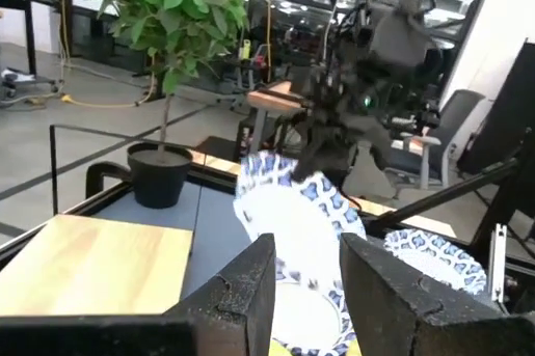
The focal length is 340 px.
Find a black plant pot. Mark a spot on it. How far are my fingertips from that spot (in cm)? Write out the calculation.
Where the fingertips would meet: pixel (308, 249), depth ≈ 11.0 cm
Black plant pot: pixel (157, 174), depth ≈ 62.9 cm
Ahead = object depth - fingertip depth = 62.9 - 11.0 = 51.9 cm
Right of the fingertips ≈ -23.4 cm
Down from the fingertips ≈ -4.8 cm
Total distance = sqrt(ahead^2 + right^2 + down^2) = sqrt(51.9^2 + (-23.4)^2 + (-4.8)^2) = 57.1 cm
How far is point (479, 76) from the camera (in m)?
3.90
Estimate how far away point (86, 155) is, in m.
2.81
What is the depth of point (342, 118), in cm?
39.6
